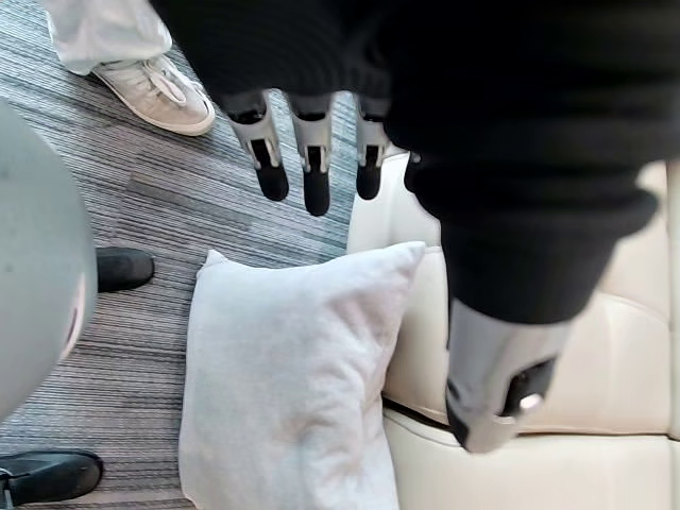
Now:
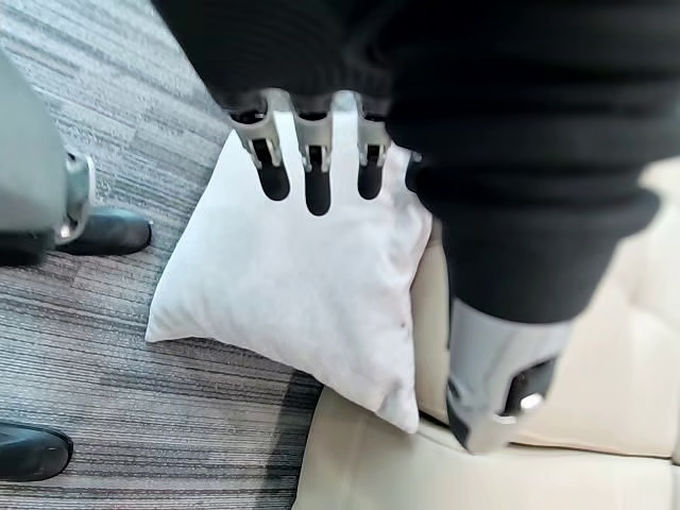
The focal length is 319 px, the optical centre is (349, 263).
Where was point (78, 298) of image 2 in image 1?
[94, 331]
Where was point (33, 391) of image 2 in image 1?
[64, 419]
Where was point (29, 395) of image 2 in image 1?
[60, 423]
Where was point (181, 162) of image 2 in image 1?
[174, 197]
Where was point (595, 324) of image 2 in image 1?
hidden
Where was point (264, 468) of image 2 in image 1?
hidden
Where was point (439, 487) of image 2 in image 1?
[425, 477]
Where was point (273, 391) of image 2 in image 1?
hidden
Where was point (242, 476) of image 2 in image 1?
hidden
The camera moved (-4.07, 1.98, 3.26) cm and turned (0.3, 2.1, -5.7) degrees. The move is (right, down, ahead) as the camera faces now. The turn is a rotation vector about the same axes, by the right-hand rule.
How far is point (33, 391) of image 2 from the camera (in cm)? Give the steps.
In image 1: (64, 419)
Lens distortion: small
Corrected for the turn = (64, 419) rotated by (-0.3, -2.1, 5.7) degrees = (27, 396)
Shift in x = 27 - 33 = -6 px, too small to triangulate
Depth by eye ~ 40.1 cm
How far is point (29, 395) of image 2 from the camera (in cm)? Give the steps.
In image 1: (60, 423)
Lens distortion: small
Corrected for the turn = (60, 423) rotated by (-0.3, -2.1, 5.7) degrees = (22, 400)
Shift in x = 22 - 29 = -7 px, too small to triangulate
Depth by eye ~ 39.8 cm
